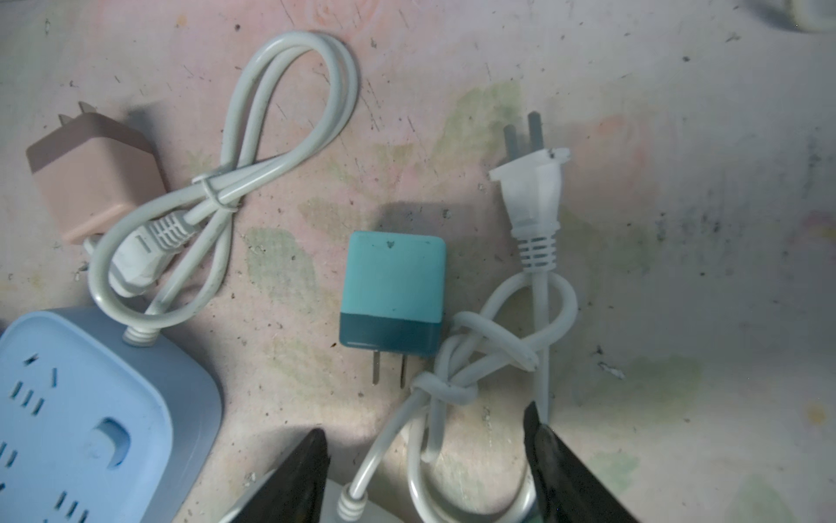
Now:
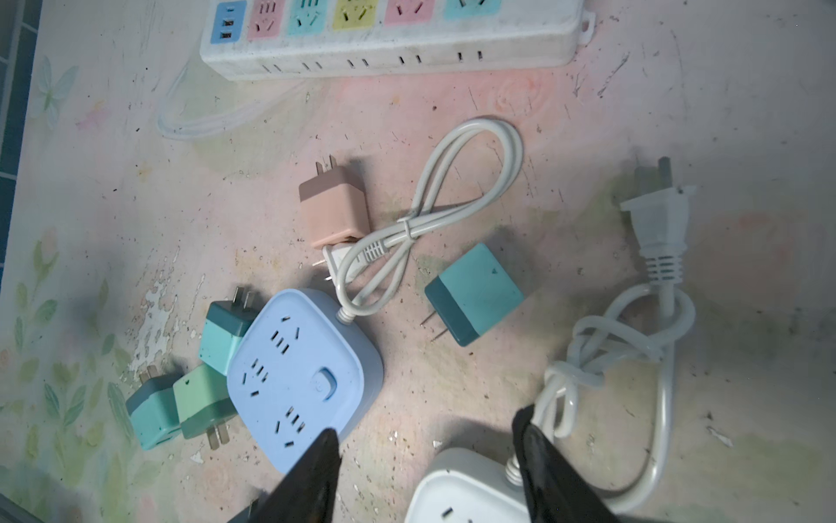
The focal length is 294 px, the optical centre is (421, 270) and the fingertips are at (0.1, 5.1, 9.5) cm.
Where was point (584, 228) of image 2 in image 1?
[443, 160]
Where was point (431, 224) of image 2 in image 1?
[246, 181]
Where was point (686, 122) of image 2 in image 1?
[533, 19]
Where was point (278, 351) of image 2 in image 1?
[28, 413]
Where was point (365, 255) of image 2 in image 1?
[157, 241]
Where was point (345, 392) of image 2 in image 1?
[144, 445]
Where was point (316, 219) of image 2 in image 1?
[62, 198]
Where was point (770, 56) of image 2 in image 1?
out of view
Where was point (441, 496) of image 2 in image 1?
out of view
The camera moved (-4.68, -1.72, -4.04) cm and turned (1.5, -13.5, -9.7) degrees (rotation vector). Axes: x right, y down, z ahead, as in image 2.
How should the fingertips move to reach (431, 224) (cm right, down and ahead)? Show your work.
Same point in image 1: (246, 181)
Lens distortion: small
Corrected for the turn = (246, 181) rotated by (-1.5, 13.5, 9.7) degrees = (345, 178)
Parallax in x = 345 - 431 = -86 px
Pixels from centre = 345 - 421 = -76 px
Depth = (focal length * move right - pixels from centre * move ahead) / parallax = (294 * (-4.68) - (-76) * (-4.04)) / (-86) = (-1375.92 - 307.04) / (-86) = -1682.96 / (-86) = 19.6 cm
Right of the camera: about 0.7 cm
Down from the camera: about -2.9 cm
From the fingertips = (right, down, depth) - fingertips = (0.7, -2.9, 19.6) - (0.1, 5.1, 9.5) = (0.6, -8.0, 10.1) cm
If I closed now, would that point be between the fingertips? no
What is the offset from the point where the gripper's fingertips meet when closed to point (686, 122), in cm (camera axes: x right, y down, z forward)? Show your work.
Same point in image 1: (533, 19)
Lens distortion: small
Corrected for the turn = (533, 19) rotated by (-1.5, 13.5, 9.7) degrees = (666, 27)
Parallax in y = 27 - 122 = -95 px
Pixels from centre = 27 - 270 = -243 px
Depth = (focal length * move down - pixels from centre * move ahead) / parallax = (294 * (-1.72) - (-243) * (-4.04)) / (-95) = (-505.68 - 981.72) / (-95) = -1487.4 / (-95) = 15.7 cm
Right of the camera: about 14.2 cm
Down from the camera: about -7.4 cm
From the fingertips = (right, down, depth) - fingertips = (14.2, -7.4, 15.7) - (0.1, 5.1, 9.5) = (14.1, -12.5, 6.2) cm
If I closed now, would that point be between the fingertips? no
